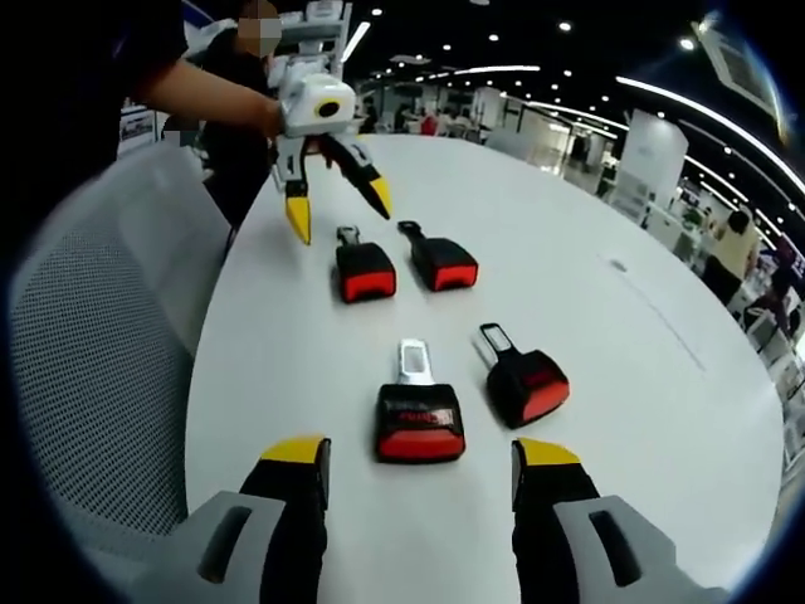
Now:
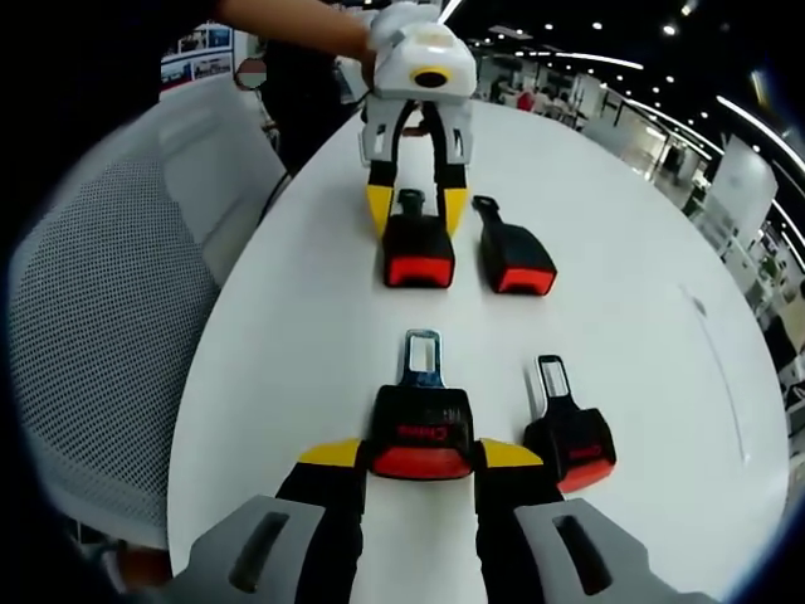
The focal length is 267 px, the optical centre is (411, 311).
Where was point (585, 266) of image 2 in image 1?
[503, 257]
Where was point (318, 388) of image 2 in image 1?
[312, 391]
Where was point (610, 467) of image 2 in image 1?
[565, 386]
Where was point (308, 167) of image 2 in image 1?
[248, 220]
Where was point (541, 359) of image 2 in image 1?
[482, 328]
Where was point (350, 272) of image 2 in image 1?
[311, 299]
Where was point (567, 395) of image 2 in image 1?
[511, 347]
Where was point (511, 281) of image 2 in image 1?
[443, 279]
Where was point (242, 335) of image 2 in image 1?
[231, 367]
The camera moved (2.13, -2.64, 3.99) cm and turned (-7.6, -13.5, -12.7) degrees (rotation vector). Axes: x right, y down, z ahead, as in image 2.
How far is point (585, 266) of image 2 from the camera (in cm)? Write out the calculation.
Same point in image 1: (503, 257)
Lens distortion: too large to triangulate
Depth ≈ 24.4 cm
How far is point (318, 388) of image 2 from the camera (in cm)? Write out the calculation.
Same point in image 1: (312, 391)
Lens distortion: too large to triangulate
Depth ≈ 15.0 cm
